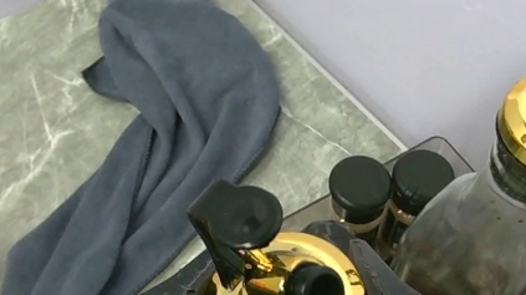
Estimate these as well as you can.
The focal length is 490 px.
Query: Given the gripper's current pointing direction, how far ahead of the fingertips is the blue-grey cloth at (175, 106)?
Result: Something like 272 mm.
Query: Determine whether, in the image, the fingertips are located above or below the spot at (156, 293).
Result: In the image, the fingertips are above the spot at (156, 293).
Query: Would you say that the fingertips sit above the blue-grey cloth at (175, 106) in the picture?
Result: No.
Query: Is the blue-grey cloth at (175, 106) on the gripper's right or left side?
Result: left
